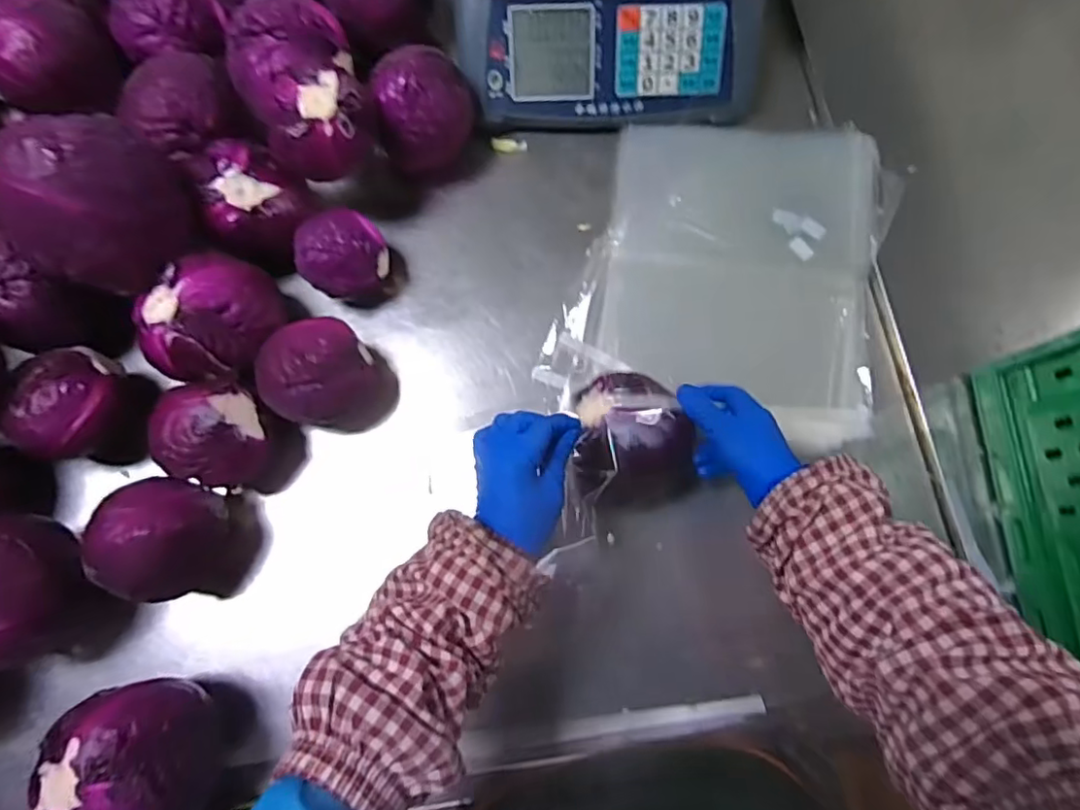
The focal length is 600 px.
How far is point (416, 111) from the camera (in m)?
0.578
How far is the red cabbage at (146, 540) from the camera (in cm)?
52.1
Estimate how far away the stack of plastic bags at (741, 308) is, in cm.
62.5
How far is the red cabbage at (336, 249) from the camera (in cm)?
60.0
